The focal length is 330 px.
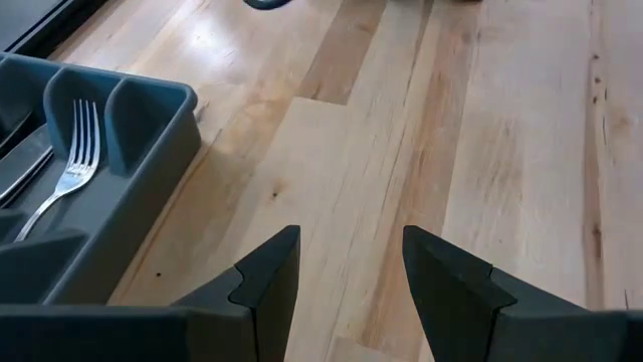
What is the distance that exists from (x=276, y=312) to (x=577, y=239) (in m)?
0.195

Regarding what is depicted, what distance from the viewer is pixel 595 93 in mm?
239

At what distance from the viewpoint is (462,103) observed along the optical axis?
24.7 cm

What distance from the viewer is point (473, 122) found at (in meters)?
0.237

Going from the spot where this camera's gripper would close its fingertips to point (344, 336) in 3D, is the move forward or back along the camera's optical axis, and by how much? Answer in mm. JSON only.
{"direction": "forward", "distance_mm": 65}

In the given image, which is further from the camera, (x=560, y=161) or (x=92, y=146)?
(x=92, y=146)

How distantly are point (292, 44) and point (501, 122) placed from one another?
191 mm

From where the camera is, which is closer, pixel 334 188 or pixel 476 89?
pixel 334 188

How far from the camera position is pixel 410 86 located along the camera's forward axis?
0.260 metres

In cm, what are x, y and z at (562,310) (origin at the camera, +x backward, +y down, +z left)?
(-5.7, 2.2, -4.2)

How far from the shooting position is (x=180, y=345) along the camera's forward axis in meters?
0.035

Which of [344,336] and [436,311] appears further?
[344,336]

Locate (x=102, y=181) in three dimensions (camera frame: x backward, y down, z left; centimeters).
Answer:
(-24.1, -0.1, 16.5)

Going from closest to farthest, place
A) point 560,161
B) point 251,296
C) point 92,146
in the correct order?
point 251,296 → point 560,161 → point 92,146

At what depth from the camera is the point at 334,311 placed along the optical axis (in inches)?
7.16

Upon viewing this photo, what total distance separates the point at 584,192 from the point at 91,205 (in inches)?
13.04

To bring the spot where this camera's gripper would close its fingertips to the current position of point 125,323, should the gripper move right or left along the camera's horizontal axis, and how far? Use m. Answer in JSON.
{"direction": "left", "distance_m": 0.031}

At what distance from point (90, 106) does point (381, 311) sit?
0.255 meters

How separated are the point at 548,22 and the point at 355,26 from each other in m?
0.169

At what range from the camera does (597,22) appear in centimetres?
27.5

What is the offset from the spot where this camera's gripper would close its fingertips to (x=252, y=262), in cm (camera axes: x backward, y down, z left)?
(3.3, 0.0, 2.7)

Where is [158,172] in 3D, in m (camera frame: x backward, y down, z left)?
(-0.207, -0.007, 0.106)

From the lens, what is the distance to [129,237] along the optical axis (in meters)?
0.198

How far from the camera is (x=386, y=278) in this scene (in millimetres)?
188

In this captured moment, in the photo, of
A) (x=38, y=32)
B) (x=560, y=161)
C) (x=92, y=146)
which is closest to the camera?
(x=560, y=161)

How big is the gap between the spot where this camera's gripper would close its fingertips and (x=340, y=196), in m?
0.108
